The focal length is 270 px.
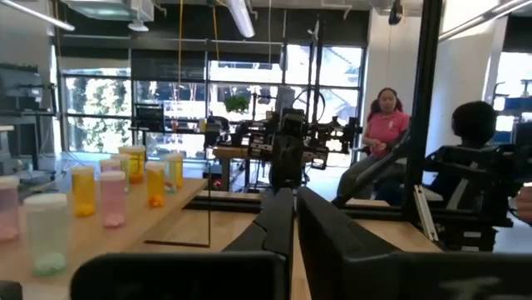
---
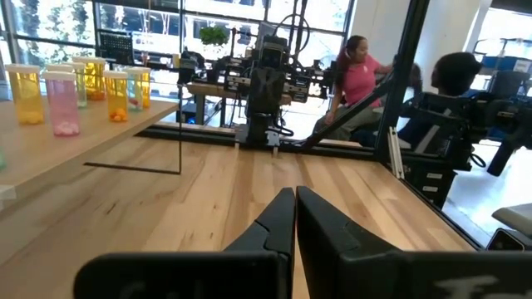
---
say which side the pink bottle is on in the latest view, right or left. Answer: left
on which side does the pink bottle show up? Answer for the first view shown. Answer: left
